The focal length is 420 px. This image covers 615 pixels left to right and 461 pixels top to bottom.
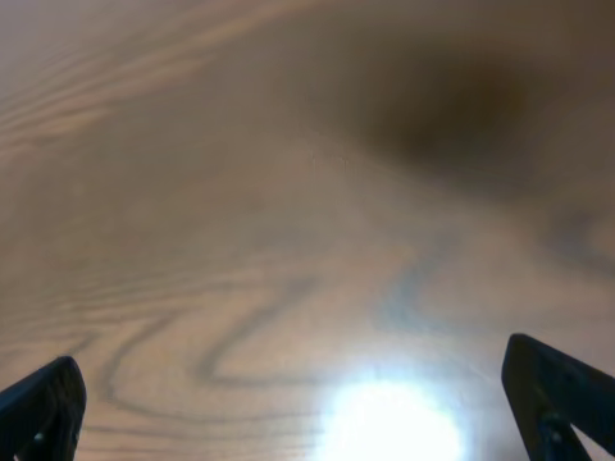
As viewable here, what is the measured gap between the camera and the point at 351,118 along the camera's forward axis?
266 mm

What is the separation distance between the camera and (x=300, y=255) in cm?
27.2

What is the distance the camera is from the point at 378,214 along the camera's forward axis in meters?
0.256

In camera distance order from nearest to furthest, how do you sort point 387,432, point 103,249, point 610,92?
1. point 610,92
2. point 387,432
3. point 103,249

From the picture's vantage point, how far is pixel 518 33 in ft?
0.774

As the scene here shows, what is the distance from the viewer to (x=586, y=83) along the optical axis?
0.733 feet

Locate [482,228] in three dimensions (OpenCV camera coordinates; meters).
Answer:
(0.096, -0.001, 0.236)

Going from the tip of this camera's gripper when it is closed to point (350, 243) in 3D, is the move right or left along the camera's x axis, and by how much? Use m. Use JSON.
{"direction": "right", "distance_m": 0.033}

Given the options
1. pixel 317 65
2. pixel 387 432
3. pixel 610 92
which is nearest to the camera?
pixel 610 92

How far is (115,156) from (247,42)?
5.62 inches

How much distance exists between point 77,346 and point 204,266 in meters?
0.144

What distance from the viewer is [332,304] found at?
0.863ft

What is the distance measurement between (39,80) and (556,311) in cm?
45.1

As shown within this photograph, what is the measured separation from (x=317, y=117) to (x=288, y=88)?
0.030 meters

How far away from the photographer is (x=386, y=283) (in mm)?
252

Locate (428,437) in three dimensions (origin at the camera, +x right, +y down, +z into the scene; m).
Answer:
(0.068, 0.117, 0.239)

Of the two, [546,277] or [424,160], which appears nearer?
[546,277]

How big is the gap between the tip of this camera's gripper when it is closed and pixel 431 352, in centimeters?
16.9

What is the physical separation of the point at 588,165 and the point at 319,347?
179 mm

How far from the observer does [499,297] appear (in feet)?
0.758

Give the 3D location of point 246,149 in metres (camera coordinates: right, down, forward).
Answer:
(-0.043, -0.057, 0.291)

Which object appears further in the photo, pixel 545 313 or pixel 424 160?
pixel 424 160

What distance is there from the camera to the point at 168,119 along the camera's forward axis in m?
0.317

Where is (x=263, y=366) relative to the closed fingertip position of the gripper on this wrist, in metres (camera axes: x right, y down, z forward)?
(-0.023, 0.057, 0.182)

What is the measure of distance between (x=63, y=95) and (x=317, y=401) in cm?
33.9

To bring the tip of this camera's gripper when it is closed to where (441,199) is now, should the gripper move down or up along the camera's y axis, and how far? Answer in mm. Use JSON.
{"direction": "up", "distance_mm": 52}

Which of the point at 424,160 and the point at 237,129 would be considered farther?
the point at 237,129
